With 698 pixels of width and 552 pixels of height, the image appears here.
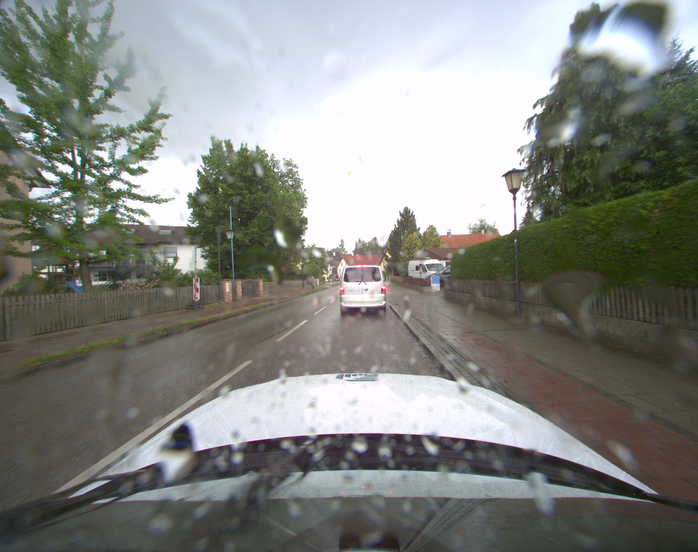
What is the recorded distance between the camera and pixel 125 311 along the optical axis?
9.06m

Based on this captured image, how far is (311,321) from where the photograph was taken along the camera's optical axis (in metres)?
9.10

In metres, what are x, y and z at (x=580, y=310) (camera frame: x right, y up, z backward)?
(4.67, -0.74, -5.38)

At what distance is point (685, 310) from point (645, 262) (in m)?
0.81

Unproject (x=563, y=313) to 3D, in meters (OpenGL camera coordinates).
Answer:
(4.65, -0.86, -5.79)

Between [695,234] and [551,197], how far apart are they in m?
5.62

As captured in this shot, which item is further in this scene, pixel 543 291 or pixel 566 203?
pixel 566 203

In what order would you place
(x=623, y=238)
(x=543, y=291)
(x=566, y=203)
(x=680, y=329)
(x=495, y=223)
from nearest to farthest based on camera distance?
(x=680, y=329), (x=623, y=238), (x=543, y=291), (x=566, y=203), (x=495, y=223)

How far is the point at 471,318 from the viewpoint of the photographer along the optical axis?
7722 mm

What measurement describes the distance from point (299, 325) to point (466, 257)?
7.69 m

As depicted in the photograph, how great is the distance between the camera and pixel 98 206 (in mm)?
8049

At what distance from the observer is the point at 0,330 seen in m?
5.88

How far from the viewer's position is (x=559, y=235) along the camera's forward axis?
5.82 meters

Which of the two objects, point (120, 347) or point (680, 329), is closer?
point (680, 329)

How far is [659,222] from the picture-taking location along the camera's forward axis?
3.83 metres

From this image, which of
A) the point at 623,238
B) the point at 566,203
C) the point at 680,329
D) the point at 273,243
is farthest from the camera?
the point at 273,243

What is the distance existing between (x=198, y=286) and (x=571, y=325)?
45.7ft

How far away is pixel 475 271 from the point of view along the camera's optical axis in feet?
34.2

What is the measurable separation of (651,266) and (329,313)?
811 centimetres

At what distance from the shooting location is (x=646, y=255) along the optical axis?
4019mm

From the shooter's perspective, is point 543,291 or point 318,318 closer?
point 543,291

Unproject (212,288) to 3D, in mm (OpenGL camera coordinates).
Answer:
(-7824, -768, -14397)

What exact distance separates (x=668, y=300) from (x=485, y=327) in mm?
3134
